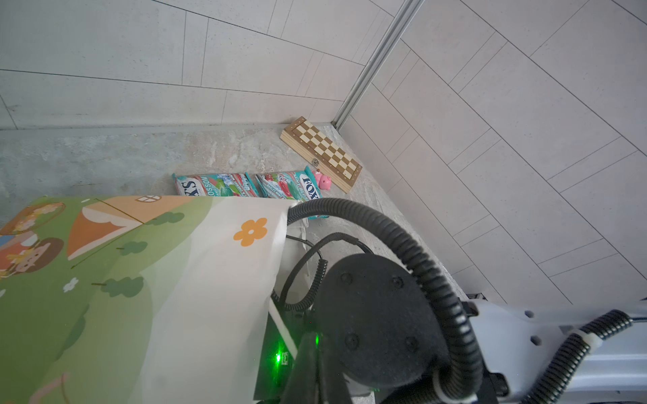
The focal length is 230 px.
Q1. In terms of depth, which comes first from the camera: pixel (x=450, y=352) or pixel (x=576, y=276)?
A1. Should be pixel (x=450, y=352).

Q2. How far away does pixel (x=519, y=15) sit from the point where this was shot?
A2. Estimated at 51.8 cm.

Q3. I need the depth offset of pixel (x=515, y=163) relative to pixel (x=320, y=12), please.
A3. Close to 8.1 cm.

